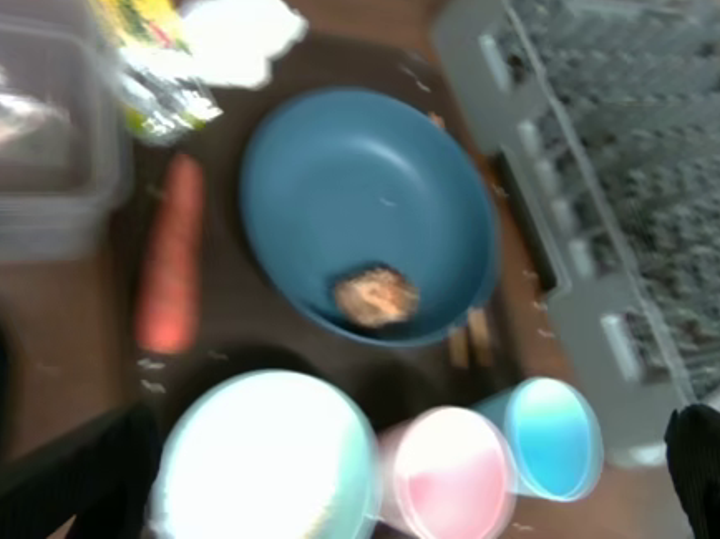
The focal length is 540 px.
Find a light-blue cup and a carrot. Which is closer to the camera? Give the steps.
Light-blue cup: pixel (541, 413), depth ~ 38.5 cm
Carrot: pixel (166, 317), depth ~ 31.6 cm
Depths: 31.6 < 38.5
Closer: carrot
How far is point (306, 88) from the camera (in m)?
0.460
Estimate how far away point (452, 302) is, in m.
0.420
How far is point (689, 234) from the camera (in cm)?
64.1
